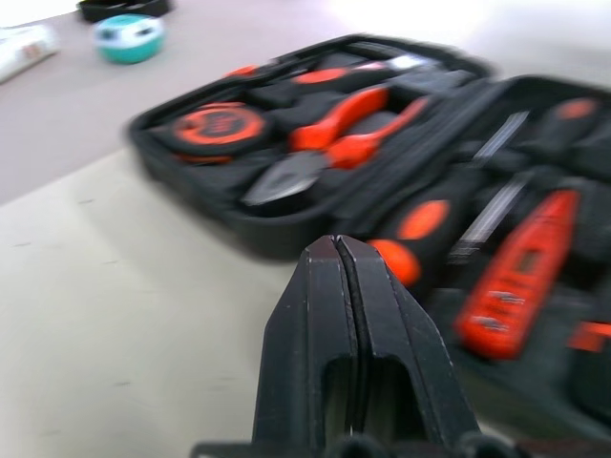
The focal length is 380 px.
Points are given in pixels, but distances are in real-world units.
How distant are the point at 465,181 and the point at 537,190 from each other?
0.114ft

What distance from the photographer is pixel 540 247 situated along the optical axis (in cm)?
15.0

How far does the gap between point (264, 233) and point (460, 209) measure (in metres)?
0.089

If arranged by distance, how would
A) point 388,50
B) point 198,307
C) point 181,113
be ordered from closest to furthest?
point 198,307, point 181,113, point 388,50

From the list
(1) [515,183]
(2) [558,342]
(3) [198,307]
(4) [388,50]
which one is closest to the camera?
(2) [558,342]

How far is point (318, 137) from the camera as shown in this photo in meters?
0.202

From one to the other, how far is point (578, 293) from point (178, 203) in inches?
7.48

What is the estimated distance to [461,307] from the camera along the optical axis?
137 millimetres

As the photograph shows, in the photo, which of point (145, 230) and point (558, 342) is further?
point (145, 230)

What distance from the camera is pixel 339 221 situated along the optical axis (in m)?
0.157

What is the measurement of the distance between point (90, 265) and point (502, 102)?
0.885 ft

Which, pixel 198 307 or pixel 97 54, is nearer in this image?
pixel 198 307

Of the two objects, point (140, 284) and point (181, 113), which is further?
point (181, 113)

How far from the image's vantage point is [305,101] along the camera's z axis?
241 millimetres

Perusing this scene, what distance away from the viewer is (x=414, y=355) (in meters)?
0.061

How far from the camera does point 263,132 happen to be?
208 millimetres

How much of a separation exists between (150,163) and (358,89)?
0.501 feet

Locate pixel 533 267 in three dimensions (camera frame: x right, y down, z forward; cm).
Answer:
(8.6, 1.4, 14.2)

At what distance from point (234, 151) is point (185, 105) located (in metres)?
0.068

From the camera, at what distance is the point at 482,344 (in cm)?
12.0

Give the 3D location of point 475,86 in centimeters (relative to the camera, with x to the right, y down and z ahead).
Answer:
(12.0, -10.2, 26.4)

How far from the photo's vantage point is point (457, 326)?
5.00 inches

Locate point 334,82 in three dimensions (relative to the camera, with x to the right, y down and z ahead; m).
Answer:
(0.020, -0.102, 0.258)
